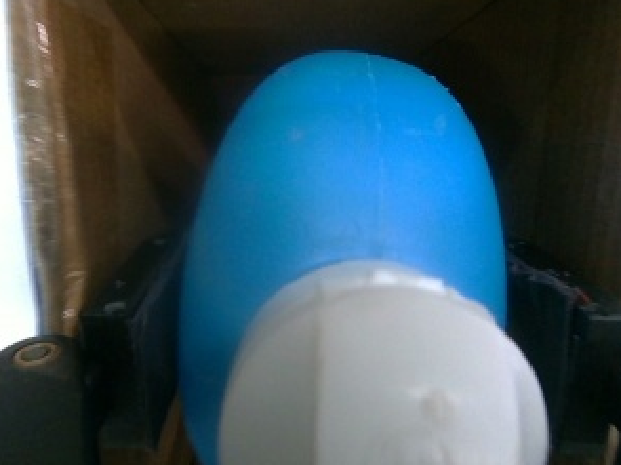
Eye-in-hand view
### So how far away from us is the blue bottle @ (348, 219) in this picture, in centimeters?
About 6.9 cm.

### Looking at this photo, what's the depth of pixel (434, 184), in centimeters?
About 7.4 cm.

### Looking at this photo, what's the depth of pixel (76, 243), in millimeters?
About 70 mm.

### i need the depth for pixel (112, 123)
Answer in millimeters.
About 91 mm.

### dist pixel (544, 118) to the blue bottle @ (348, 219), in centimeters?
About 6.1 cm.

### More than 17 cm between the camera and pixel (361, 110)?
No.

